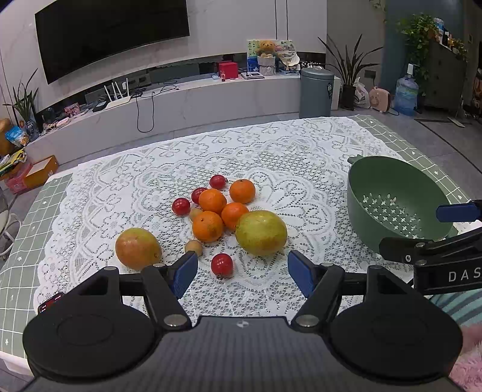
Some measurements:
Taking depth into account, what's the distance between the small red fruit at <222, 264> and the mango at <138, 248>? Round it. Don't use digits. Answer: twelve centimetres
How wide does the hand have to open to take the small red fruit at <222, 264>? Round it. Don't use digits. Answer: three centimetres
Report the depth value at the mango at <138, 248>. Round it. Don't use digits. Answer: twenty-eight centimetres
